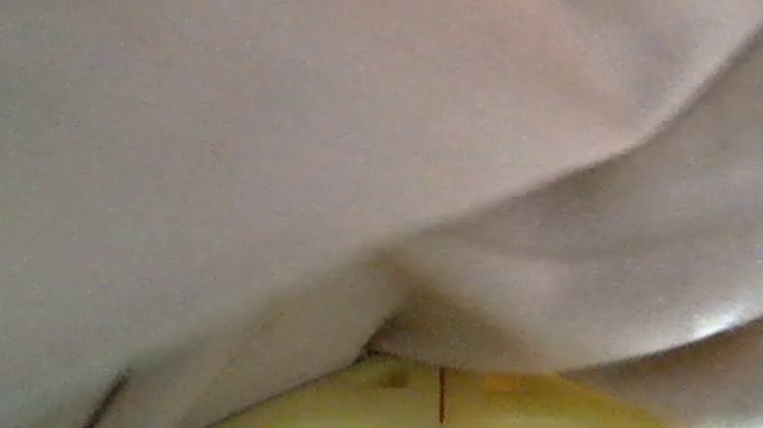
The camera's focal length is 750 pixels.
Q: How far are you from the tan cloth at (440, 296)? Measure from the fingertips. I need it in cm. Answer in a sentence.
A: The fingertips are 2.3 cm from the tan cloth at (440, 296).
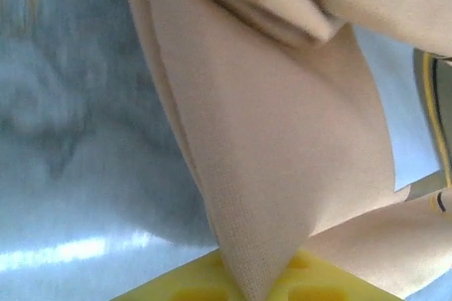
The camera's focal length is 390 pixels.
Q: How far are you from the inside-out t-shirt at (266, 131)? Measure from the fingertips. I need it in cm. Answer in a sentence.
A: The fingertips are 3.4 cm from the inside-out t-shirt at (266, 131).
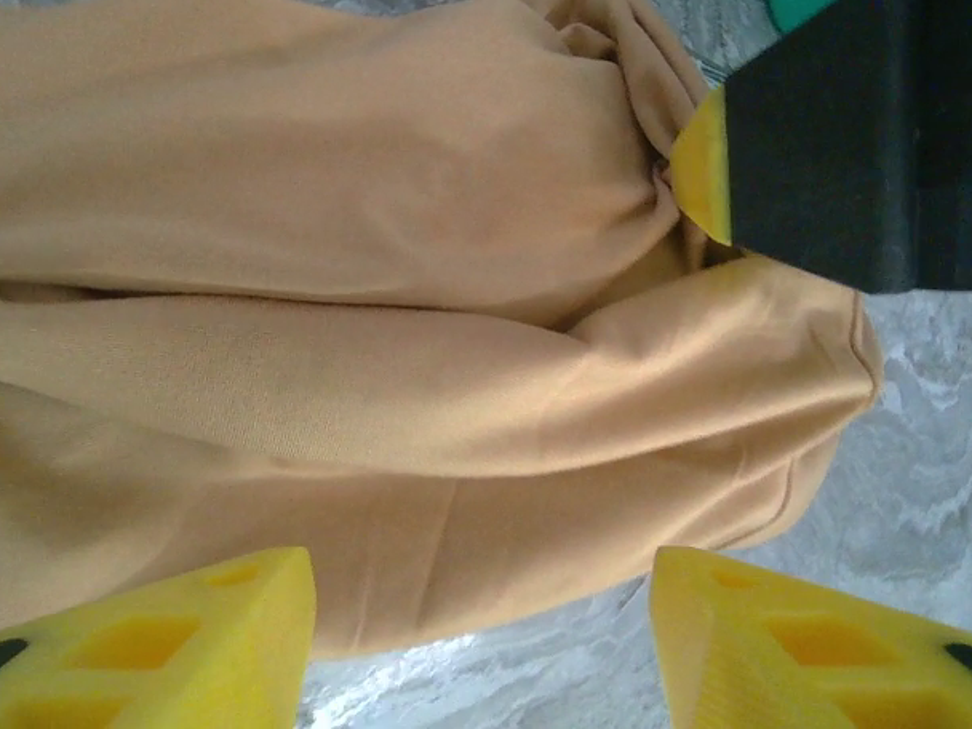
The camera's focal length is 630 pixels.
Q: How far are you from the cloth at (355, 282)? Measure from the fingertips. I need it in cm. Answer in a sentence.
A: The fingertips are 7.2 cm from the cloth.
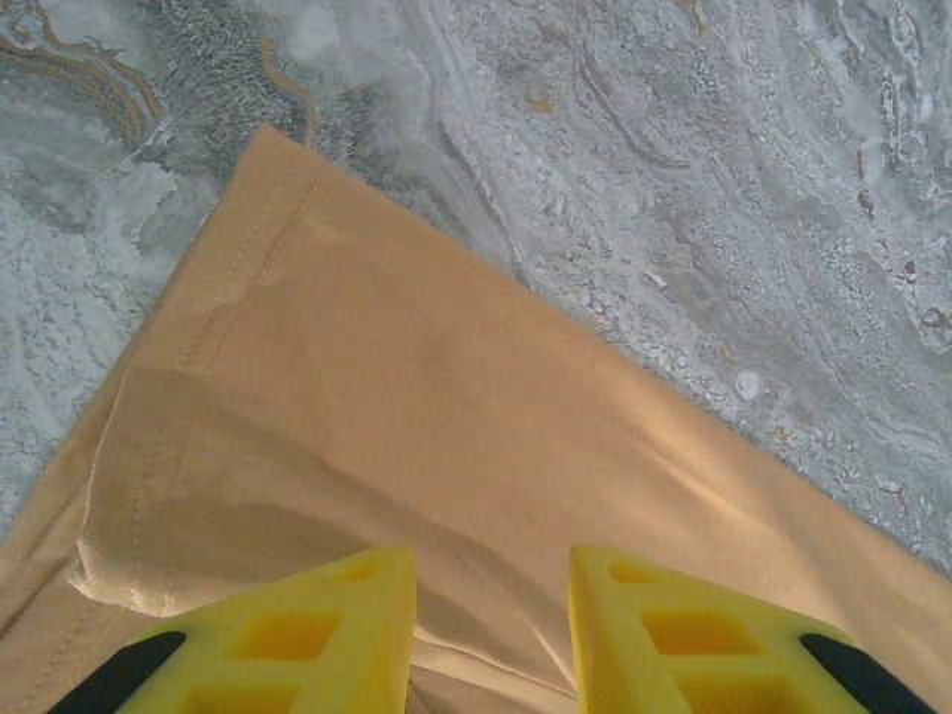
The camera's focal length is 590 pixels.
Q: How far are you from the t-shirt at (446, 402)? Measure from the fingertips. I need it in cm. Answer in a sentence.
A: The fingertips are 8.5 cm from the t-shirt at (446, 402).
